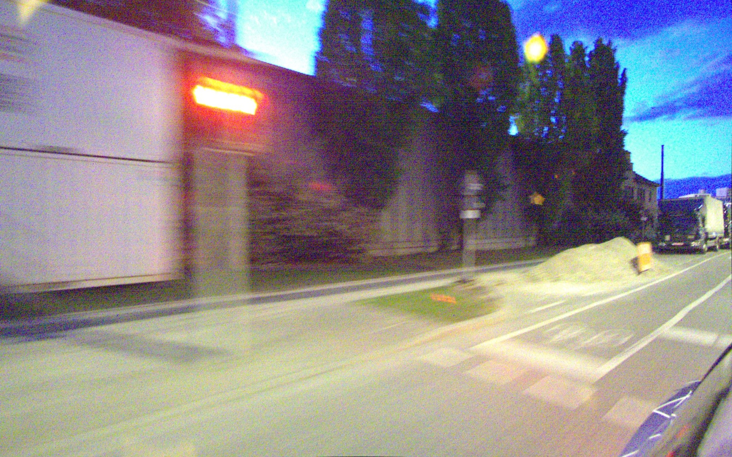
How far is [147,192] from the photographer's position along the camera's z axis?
8.32 metres

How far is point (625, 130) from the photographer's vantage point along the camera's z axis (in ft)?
104

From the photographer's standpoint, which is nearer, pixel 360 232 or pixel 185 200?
pixel 185 200

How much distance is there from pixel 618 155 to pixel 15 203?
124ft

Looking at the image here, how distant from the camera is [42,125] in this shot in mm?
7192

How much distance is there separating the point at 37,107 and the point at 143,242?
3077 mm

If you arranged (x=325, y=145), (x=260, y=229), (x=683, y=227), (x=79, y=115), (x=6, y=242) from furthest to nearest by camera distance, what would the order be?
(x=683, y=227)
(x=325, y=145)
(x=260, y=229)
(x=79, y=115)
(x=6, y=242)

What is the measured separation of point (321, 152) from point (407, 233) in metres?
6.48

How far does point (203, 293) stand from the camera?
831 centimetres

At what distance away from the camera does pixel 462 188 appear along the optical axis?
34.7 ft

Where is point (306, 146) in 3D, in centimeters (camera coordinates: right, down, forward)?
(-235, -322, 1639)

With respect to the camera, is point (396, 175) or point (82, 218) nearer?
point (82, 218)

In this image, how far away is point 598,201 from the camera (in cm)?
3297

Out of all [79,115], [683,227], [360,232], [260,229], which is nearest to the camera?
[79,115]

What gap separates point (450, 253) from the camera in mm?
21179

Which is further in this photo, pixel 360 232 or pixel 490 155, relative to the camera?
pixel 490 155

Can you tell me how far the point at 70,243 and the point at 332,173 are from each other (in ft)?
36.1

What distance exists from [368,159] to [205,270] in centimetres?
749

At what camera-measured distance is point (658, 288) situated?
962 cm

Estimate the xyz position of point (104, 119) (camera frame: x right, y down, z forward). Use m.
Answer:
(-5.32, -2.08, 7.83)

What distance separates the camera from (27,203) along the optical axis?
7.08 m

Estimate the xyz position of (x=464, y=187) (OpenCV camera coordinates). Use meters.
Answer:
(2.90, -0.99, 10.58)

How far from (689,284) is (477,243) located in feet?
47.0
